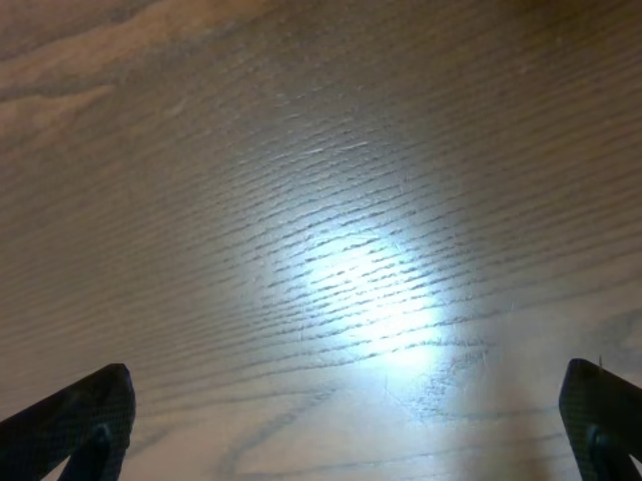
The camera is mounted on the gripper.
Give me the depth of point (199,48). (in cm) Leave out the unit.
17.5

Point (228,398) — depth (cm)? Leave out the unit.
25.3

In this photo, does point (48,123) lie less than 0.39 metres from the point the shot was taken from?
Yes.

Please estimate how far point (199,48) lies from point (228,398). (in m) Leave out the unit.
0.185

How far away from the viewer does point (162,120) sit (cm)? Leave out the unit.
18.9

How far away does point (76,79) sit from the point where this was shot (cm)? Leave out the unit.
18.7

